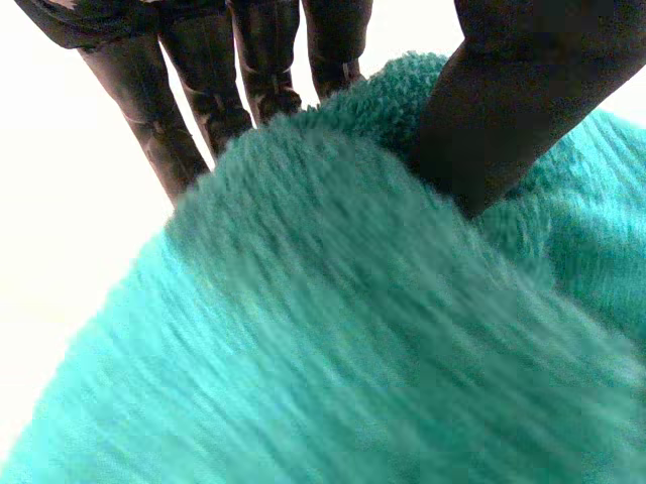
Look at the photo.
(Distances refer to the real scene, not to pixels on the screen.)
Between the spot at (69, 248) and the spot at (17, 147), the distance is twelve centimetres.
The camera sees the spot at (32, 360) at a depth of forty-three centimetres.
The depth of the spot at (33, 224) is forty-five centimetres.
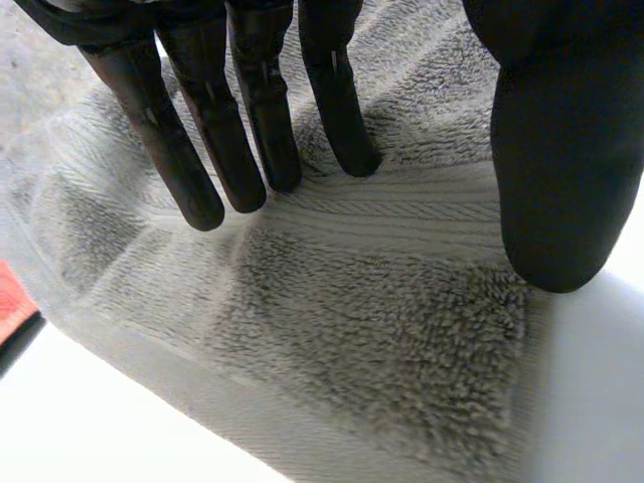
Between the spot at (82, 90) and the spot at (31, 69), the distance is six centimetres.
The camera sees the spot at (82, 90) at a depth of sixty-two centimetres.
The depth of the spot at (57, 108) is sixty-one centimetres.
